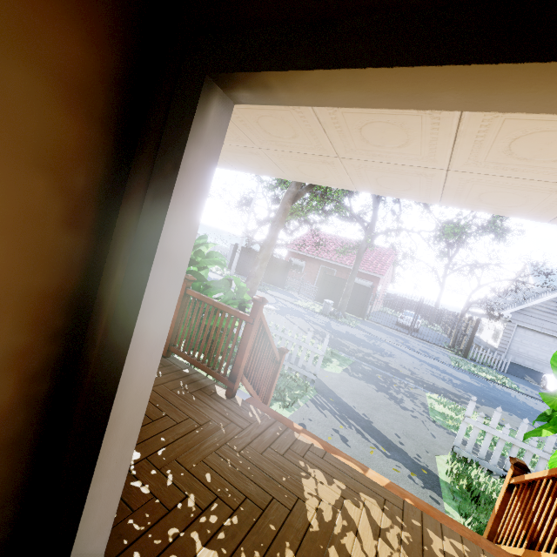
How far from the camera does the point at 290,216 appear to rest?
1463 centimetres

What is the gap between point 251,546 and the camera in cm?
162

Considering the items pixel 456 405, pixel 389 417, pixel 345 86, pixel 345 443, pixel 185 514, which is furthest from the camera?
pixel 456 405

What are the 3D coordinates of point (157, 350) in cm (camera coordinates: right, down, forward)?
(-45, 27, 103)

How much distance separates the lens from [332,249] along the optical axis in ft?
95.7

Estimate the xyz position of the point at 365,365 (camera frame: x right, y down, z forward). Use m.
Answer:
(2.98, 3.01, 9.59)

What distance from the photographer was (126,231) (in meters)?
0.99

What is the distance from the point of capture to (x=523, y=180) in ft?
7.22

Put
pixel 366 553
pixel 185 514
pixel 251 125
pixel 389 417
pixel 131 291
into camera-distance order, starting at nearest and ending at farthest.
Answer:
1. pixel 131 291
2. pixel 185 514
3. pixel 366 553
4. pixel 251 125
5. pixel 389 417

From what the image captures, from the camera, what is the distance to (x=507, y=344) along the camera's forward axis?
723 inches

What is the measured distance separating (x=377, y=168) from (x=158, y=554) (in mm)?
3317

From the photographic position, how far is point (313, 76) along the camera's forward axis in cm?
72

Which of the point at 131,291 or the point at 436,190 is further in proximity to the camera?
the point at 436,190

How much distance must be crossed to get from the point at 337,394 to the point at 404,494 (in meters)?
3.81

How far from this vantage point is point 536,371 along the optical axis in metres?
17.5

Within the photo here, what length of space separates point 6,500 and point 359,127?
9.20ft

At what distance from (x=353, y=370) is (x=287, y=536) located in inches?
283

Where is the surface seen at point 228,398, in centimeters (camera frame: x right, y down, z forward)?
(-55, 132, 308)

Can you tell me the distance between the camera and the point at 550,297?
17.4 meters

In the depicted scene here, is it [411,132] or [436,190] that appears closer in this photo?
[411,132]

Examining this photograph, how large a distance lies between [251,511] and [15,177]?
217 centimetres

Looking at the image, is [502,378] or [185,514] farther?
[502,378]

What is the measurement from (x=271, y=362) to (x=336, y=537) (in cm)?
215
